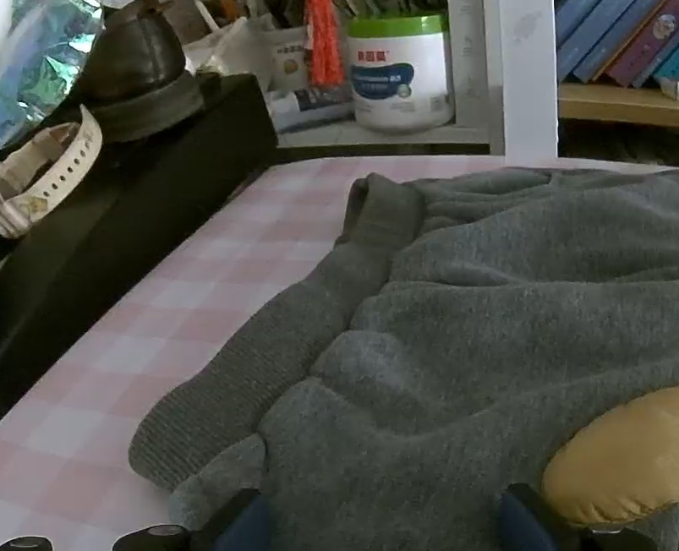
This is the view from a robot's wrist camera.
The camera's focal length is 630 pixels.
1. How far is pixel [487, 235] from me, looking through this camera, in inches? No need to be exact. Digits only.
10
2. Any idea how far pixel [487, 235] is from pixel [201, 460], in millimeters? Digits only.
152
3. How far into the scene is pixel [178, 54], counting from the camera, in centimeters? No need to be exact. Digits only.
42
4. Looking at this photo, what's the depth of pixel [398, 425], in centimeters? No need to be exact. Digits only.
18
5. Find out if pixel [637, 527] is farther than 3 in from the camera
yes
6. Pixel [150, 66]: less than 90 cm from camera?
yes
